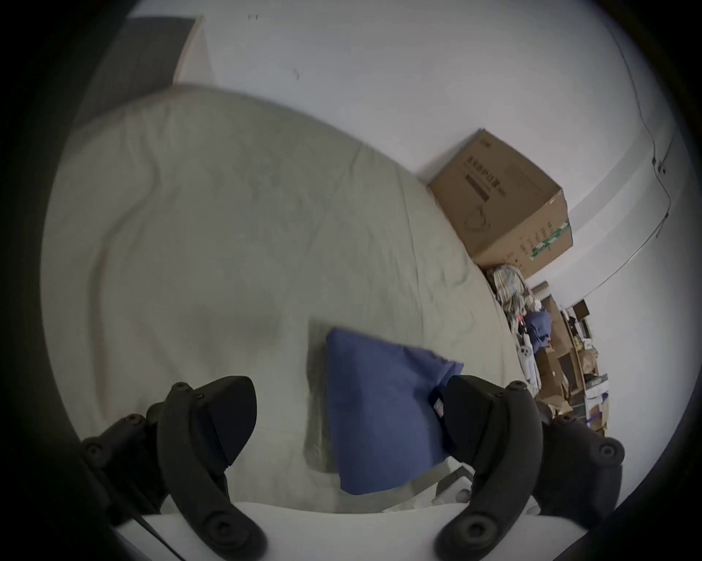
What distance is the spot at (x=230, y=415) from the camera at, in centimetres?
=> That's 6.5 centimetres.
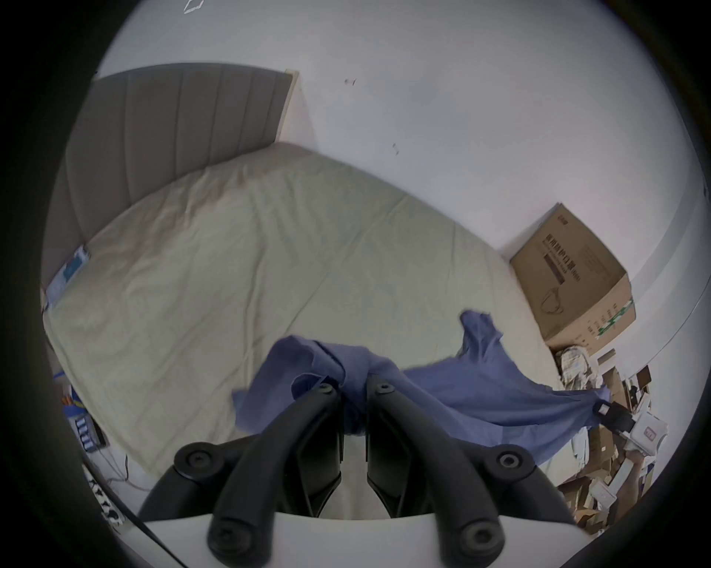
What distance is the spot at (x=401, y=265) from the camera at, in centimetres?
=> That's 58.5 centimetres.
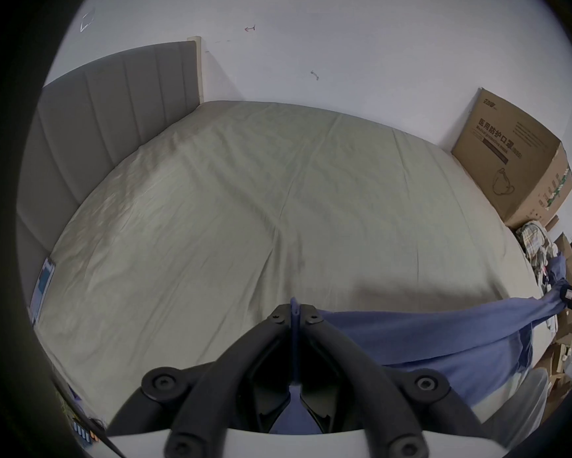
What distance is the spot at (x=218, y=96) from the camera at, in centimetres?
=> That's 70.6 centimetres.
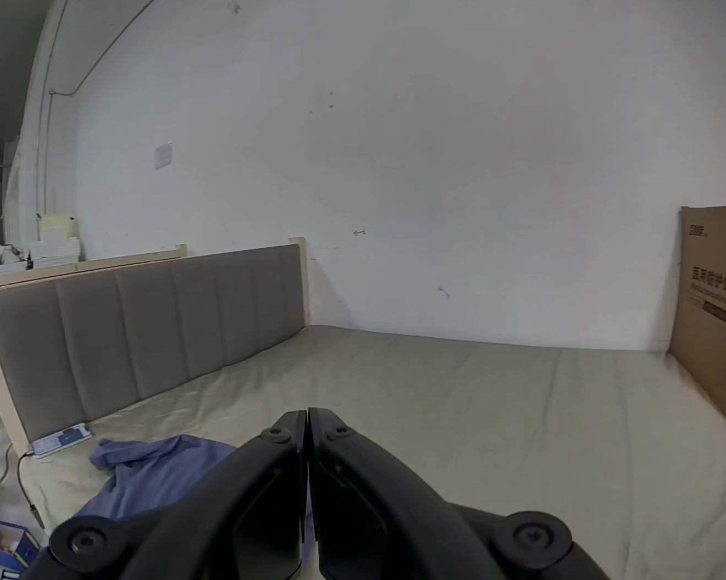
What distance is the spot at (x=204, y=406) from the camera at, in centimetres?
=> That's 65.8 centimetres.
